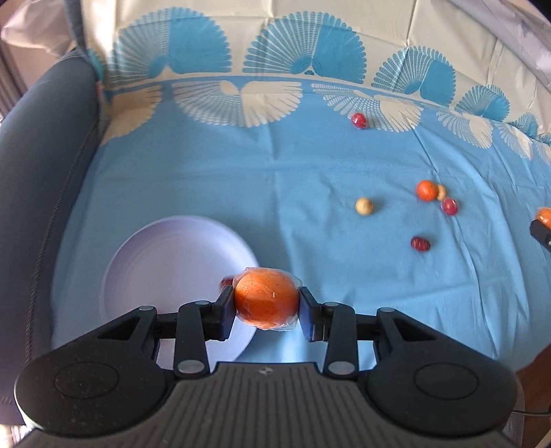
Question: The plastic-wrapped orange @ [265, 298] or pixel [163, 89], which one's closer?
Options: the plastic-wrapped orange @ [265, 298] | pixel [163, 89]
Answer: the plastic-wrapped orange @ [265, 298]

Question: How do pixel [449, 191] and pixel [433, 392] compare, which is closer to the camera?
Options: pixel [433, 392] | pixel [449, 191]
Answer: pixel [433, 392]

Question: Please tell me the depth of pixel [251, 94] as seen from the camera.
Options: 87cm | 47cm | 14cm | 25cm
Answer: 47cm

